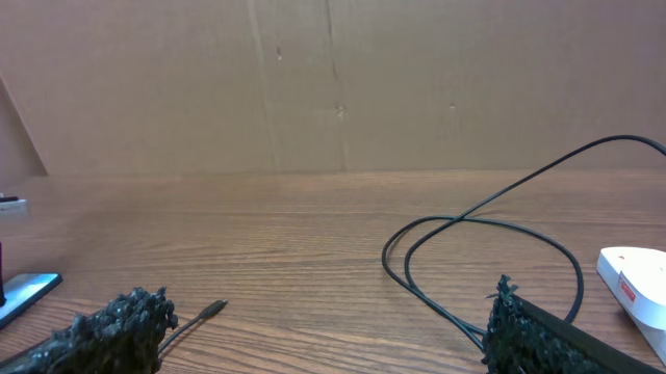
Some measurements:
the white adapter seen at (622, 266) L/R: right
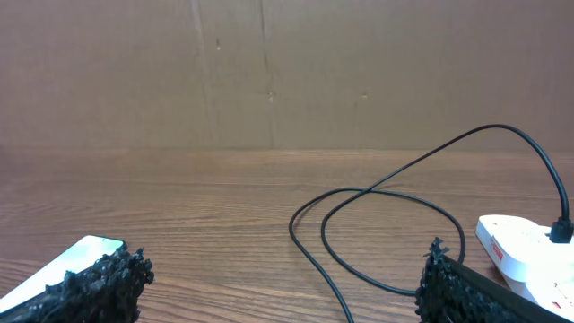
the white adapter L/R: right
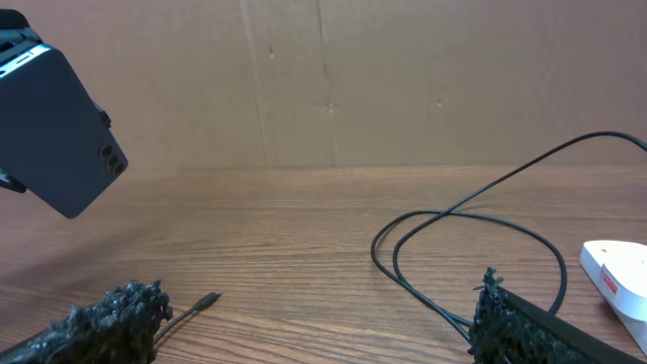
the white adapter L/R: right
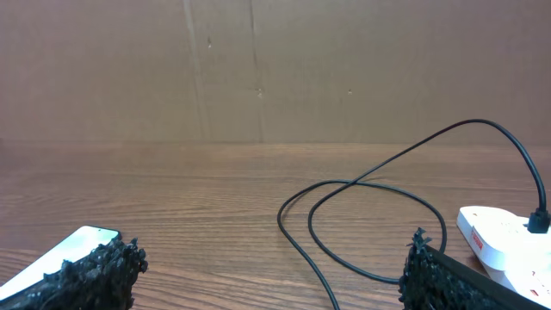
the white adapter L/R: right
